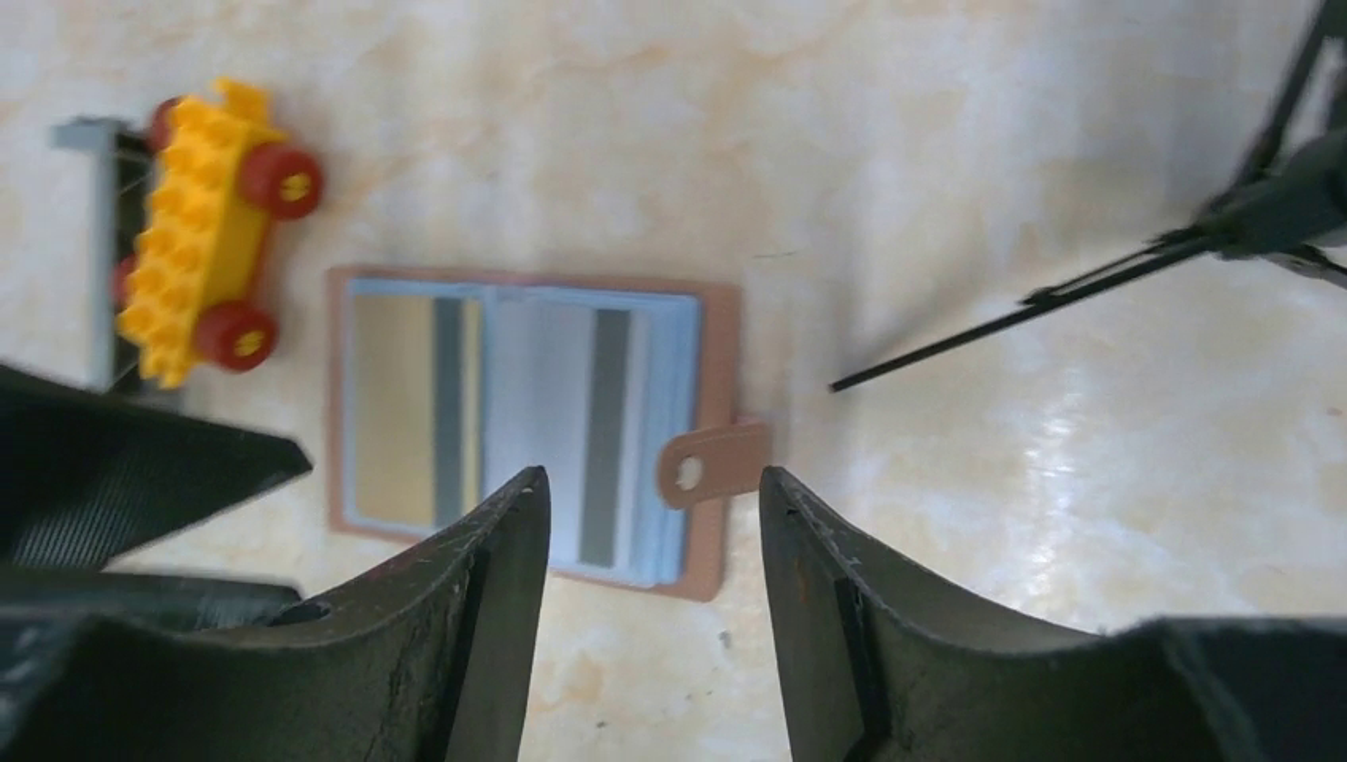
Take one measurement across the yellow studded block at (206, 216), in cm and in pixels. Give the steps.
True size ≈ 12.2 cm
Endpoints: (161, 386), (242, 83)
Size in the image = √((242 − 161)² + (386 − 83)²) = 314 px
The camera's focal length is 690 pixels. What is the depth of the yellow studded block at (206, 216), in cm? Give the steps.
Distance = focal length × true size ÷ size in the image = 690 × 12.2 ÷ 314 = 26.8 cm
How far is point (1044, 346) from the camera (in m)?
0.197
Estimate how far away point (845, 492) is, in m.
0.218
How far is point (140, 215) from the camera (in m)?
0.275
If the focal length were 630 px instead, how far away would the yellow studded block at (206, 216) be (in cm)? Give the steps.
Distance = focal length × true size ÷ size in the image = 630 × 12.2 ÷ 314 = 24.5 cm
